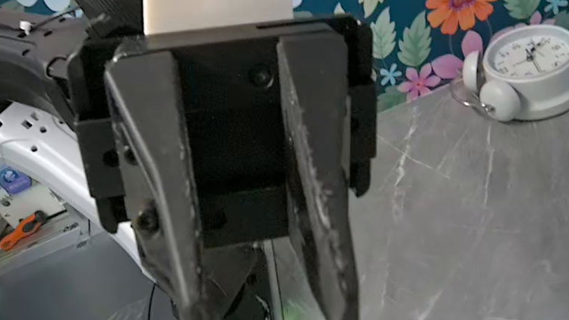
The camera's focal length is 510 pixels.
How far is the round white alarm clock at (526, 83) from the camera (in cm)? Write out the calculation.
Actual size ≈ 11.8 cm
Edges: (512, 28), (536, 119)
Size in the image = √((536 − 512)² + (119 − 28)²) = 94 px
Depth = focal length × actual size ÷ size in the image = 510 × 11.8 ÷ 94 = 64.0 cm
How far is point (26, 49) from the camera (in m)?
0.331
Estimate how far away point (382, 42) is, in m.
0.750
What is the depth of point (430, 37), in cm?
75.2
